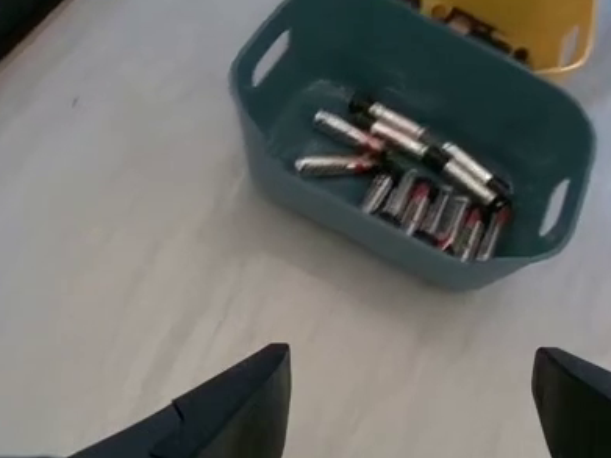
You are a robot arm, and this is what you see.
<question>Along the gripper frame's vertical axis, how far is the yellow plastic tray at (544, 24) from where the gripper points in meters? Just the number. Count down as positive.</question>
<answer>-0.099</answer>
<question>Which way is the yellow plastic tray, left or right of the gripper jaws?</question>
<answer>right</answer>
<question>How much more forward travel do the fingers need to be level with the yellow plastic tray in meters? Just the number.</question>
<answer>0.248</answer>
